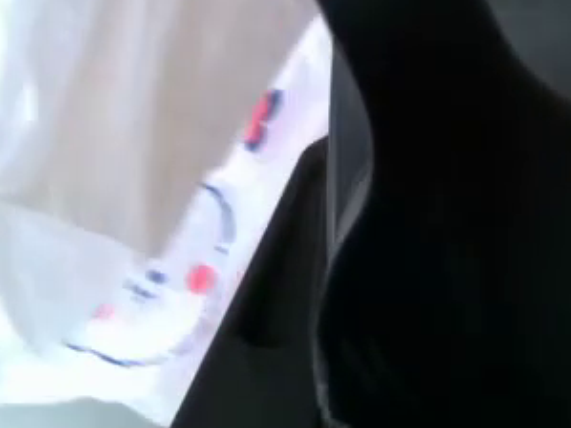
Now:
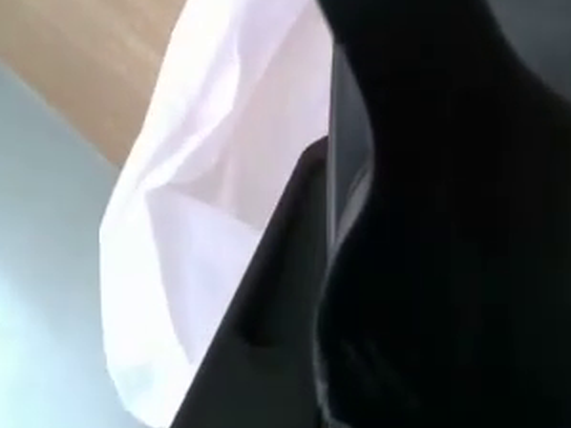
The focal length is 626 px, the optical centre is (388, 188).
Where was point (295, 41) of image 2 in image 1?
[95, 63]
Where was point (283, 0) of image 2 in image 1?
[63, 25]
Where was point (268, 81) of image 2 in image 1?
[70, 96]
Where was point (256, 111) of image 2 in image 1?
[65, 124]
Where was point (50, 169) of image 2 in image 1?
out of view
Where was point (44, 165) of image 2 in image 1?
out of view
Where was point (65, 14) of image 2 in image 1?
out of view
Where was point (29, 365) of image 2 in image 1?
out of view
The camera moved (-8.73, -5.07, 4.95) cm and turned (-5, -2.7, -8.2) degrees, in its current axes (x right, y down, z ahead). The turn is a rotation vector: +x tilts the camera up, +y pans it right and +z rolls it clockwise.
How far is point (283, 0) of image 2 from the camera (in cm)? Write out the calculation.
In image 1: (63, 25)
Lens distortion: small
Without the rotation = (63, 25) rotated by (5, 2.7, 8.2) degrees = (121, -74)
Parallax in x = 121 − 283 = -162 px
Pixels from centre = 121 − 388 = -267 px
Depth = (focal length × move right − pixels from centre × move ahead) / parallax = (626 × (-8.73) − (-267) × 4.95) / (-162) = (-5464.98 − (-1321.65)) / (-162) = -4143.33 / (-162) = 25.6 cm
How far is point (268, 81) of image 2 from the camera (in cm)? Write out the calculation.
In image 1: (70, 96)
Lens distortion: small
Without the rotation = (70, 96) rotated by (5, 2.7, 8.2) degrees = (120, 0)
Parallax in x = 120 − 268 = -148 px
Pixels from centre = 120 − 388 = -268 px
Depth = (focal length × move right − pixels from centre × move ahead) / parallax = (626 × (-8.73) − (-268) × 4.95) / (-148) = (-5464.98 − (-1326.6)) / (-148) = -4138.38 / (-148) = 28.0 cm
